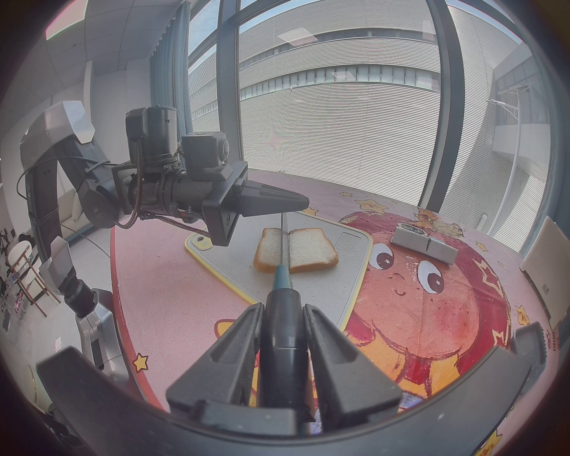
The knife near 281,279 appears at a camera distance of 96 mm.
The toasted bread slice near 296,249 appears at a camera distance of 200 mm.
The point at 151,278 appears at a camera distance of 162 mm.
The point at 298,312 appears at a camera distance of 76 mm.
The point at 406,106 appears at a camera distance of 479 mm.
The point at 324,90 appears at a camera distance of 668 mm.
